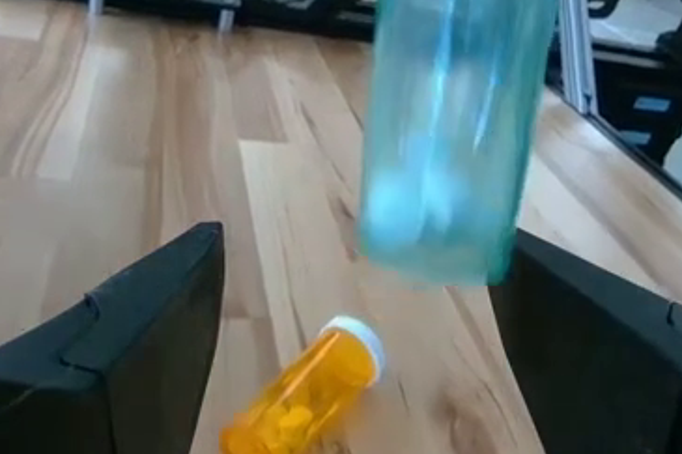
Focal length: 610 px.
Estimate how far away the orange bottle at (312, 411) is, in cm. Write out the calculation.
Actual span ≈ 2.8 cm
Edge pixels: (276, 375), (333, 432)
Span in the image = √((333 − 276)² + (432 − 375)²) = 81 px
Distance from the camera = focal length × actual span / span in the image = 610 × 2.8 / 81 = 21.1 cm
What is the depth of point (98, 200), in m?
0.290
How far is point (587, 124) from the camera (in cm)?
52.4
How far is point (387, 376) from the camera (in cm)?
23.7
